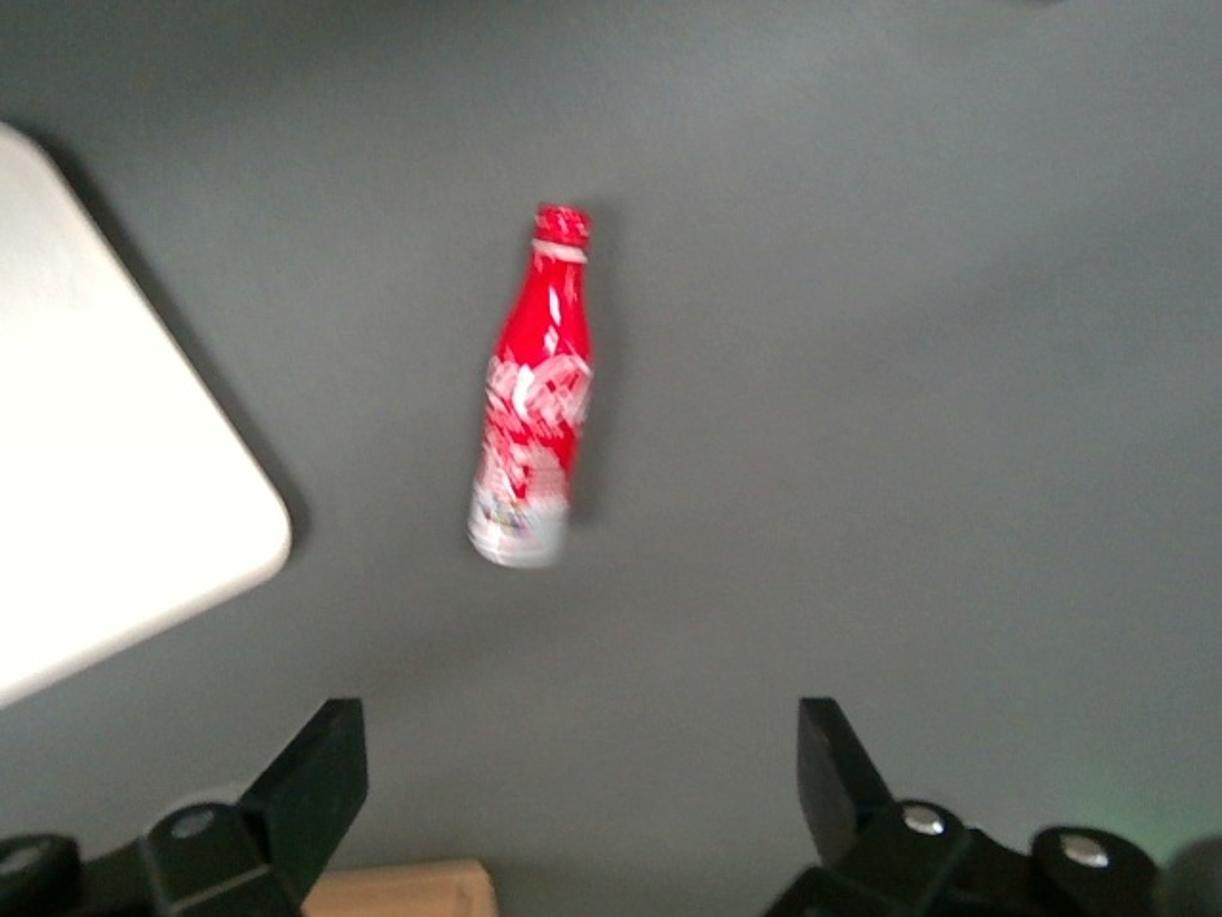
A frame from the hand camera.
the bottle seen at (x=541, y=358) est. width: 5cm
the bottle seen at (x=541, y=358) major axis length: 19cm
